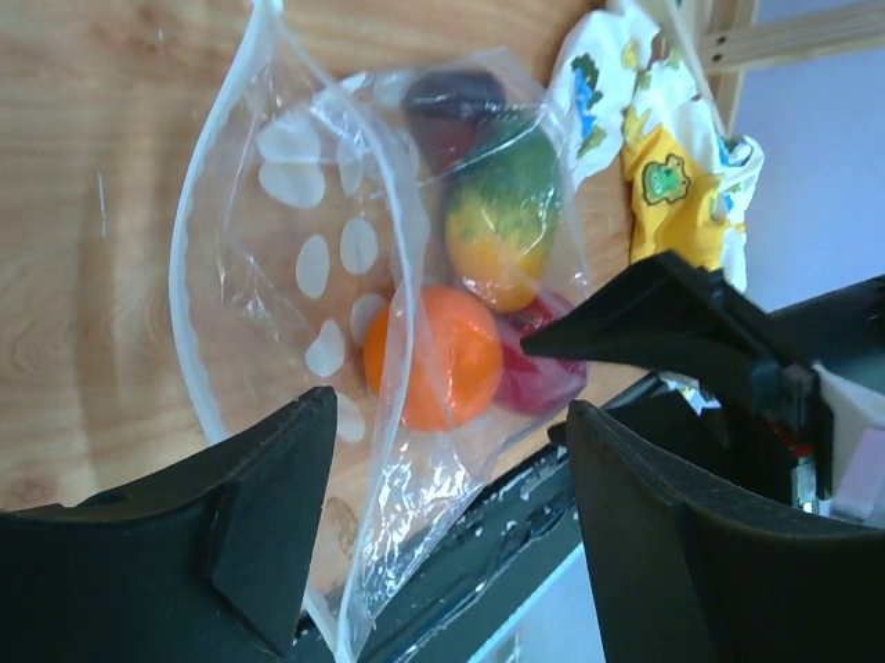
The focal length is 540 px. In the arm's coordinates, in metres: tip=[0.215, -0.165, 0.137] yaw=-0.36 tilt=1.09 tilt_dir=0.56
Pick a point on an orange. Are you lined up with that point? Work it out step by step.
Orange: pixel (459, 358)
Going straight down, the gripper lands at: (223, 356)
Error right in the picture ≈ 0.095 m
Error up in the picture ≈ -0.003 m
Picture right, in the arm's axes = (cos(yaw), sin(yaw)) = (cos(-0.36), sin(-0.36)) = (0.936, -0.352)
Picture up, in the arm's axes = (-sin(yaw), cos(yaw)) = (0.352, 0.936)
Move = error right * picture right + error up * picture up = 0.095 * (0.936, -0.352) + (-0.003) * (0.352, 0.936) = (0.088, -0.036) m
Target = tip + move = (0.215, -0.165) + (0.088, -0.036) = (0.303, -0.201) m
Distance to move = sqrt(0.088^2 + (-0.036)^2) = 0.095 m
Lined up (within 0.02 m)? 0.095 >= 0.02, so no
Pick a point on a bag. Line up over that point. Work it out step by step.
Bag: pixel (376, 234)
Going straight down, the gripper lands at: (223, 356)
Error right in the picture ≈ 0.085 m
Error up in the picture ≈ 0.060 m
Picture right, in the arm's axes = (cos(yaw), sin(yaw)) = (cos(-0.36), sin(-0.36)) = (0.936, -0.352)
Picture up, in the arm's axes = (-sin(yaw), cos(yaw)) = (0.352, 0.936)
Move = error right * picture right + error up * picture up = 0.085 * (0.936, -0.352) + 0.060 * (0.352, 0.936) = (0.101, 0.026) m
Target = tip + move = (0.215, -0.165) + (0.101, 0.026) = (0.316, -0.139) m
Distance to move = sqrt(0.101^2 + 0.026^2) = 0.104 m
Lined up to begin with (within 0.02 m)? 0.104 >= 0.02, so no
